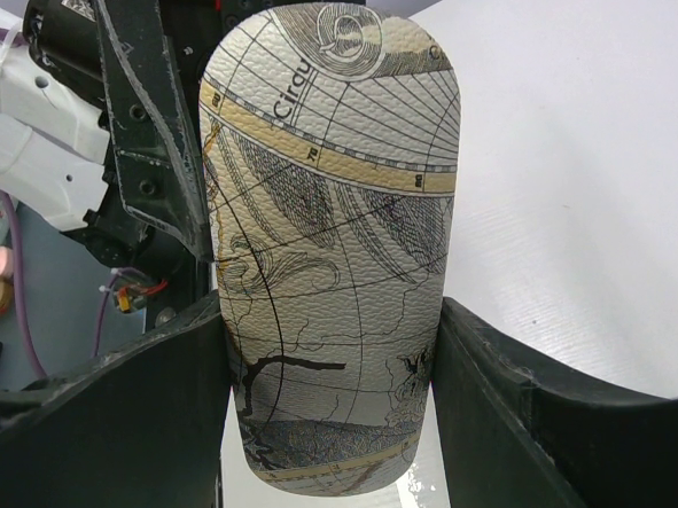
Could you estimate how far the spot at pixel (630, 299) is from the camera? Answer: 0.345 m
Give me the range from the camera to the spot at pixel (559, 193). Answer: 0.407 m
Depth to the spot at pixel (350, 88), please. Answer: 0.096 m
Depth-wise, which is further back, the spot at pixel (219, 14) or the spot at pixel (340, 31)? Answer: the spot at pixel (219, 14)
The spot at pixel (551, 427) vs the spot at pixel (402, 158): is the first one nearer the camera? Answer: yes
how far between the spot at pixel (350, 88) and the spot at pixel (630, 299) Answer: 0.342 m
